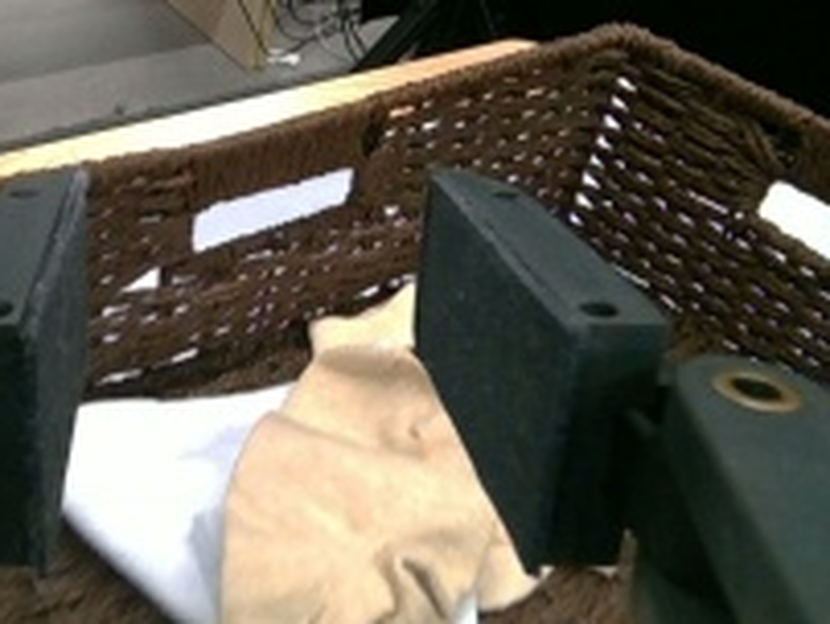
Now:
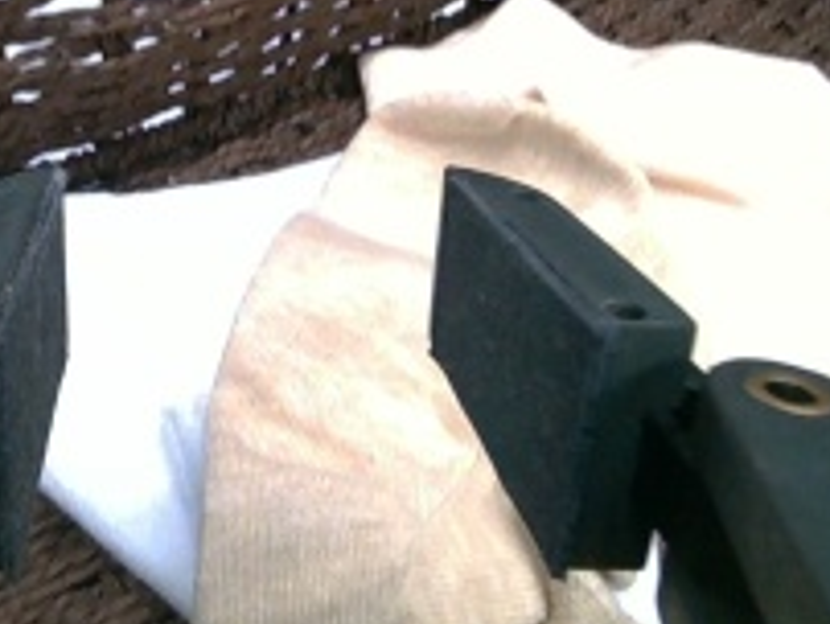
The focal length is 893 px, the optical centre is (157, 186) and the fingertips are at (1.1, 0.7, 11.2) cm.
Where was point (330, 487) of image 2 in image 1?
[287, 543]
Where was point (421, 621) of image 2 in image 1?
[330, 608]
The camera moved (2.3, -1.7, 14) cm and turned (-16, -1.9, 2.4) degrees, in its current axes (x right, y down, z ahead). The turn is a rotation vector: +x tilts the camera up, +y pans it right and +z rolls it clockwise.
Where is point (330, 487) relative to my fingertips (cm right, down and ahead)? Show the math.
Match in image 1: (287, 543)
Lens distortion: small
With the camera's turn undone = (287, 543) rotated by (16, 1.9, -2.4) degrees = (317, 272)
Shift in y = 272 − 487 = -215 px
Pixels from centre = 272 − 186 = 86 px
Depth = (focal length × move down − pixels from centre × move ahead) / shift = (893 × (-1.7) − 86 × 14) / (-215) = (-1518.1 − 1204) / (-215) = -2722.1 / (-215) = 12.7 cm
Right of the camera = (x − centre x) × depth / focal length = (330 − 157) × 12.7 / 893 = 2.5 cm
Down from the camera = (y − centre y) × depth / focal length = (487 − 186) × 12.7 / 893 = 4.3 cm
From the fingertips = (right, down, depth) − fingertips = (2.5, 4.3, 12.7) − (1.1, 0.7, 11.2) = (1.4, 3.6, 1.5) cm
Between the fingers? no
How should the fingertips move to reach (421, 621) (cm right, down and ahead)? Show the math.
Match in image 1: (330, 608)
Lens distortion: small
With the camera's turn undone = (330, 608) rotated by (16, 1.9, -2.4) degrees = (357, 327)
Shift in y = 327 − 621 = -294 px
Pixels from centre = 327 − 186 = 141 px
Depth = (focal length × move down − pixels from centre × move ahead) / shift = (893 × (-1.7) − 141 × 14) / (-294) = (-1518.1 − 1974) / (-294) = -3492.1 / (-294) = 11.9 cm
Right of the camera = (x − centre x) × depth / focal length = (421 − 157) × 11.9 / 893 = 3.5 cm
Down from the camera = (y − centre y) × depth / focal length = (621 − 186) × 11.9 / 893 = 5.8 cm
From the fingertips = (right, down, depth) − fingertips = (3.5, 5.8, 11.9) − (1.1, 0.7, 11.2) = (2.4, 5.1, 0.7) cm
Between the fingers? no
